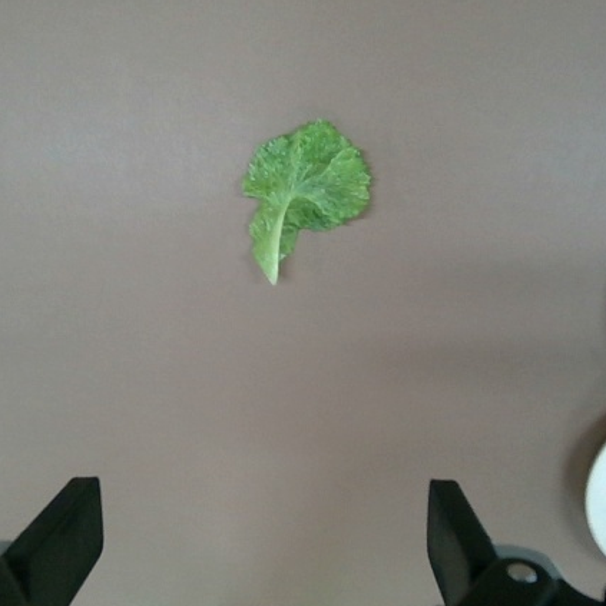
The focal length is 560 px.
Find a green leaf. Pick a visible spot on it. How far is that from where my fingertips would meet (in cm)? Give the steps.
Where the fingertips would meet: pixel (264, 511), depth ≈ 16.4 cm
Green leaf: pixel (310, 179), depth ≈ 57.5 cm
Forward = object depth - fingertip depth = 57.5 - 16.4 = 41.1 cm
Right of the fingertips ≈ 2.1 cm
Down from the fingertips ≈ -18.8 cm
Distance = sqrt(forward^2 + right^2 + down^2) = sqrt(41.1^2 + 2.1^2 + (-18.8)^2) = 45.2 cm
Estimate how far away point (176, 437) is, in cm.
64.9
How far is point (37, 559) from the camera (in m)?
0.12
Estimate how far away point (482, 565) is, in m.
0.11
